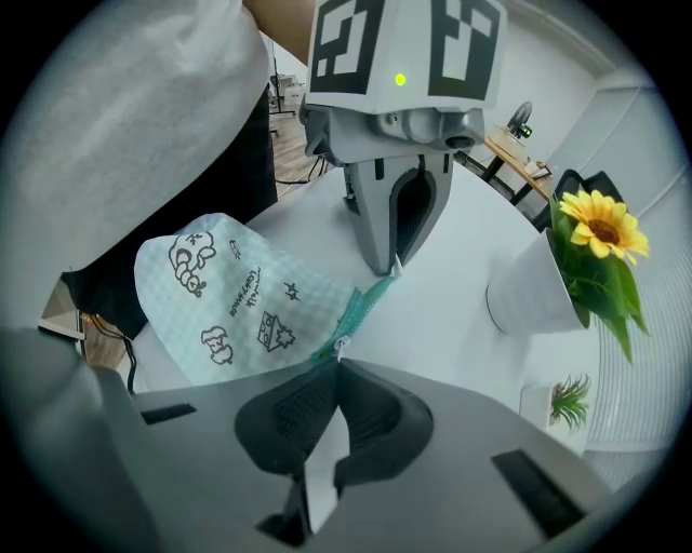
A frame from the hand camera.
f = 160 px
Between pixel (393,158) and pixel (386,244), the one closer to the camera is pixel (393,158).
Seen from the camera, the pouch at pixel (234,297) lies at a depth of 9.3 cm.
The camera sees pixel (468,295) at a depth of 16.3 cm.
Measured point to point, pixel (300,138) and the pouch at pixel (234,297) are 253.3 cm apart.
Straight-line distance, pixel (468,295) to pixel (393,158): 16.8 cm.
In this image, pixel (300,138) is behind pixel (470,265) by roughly 153.1 cm.
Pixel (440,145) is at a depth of 7.8 cm.
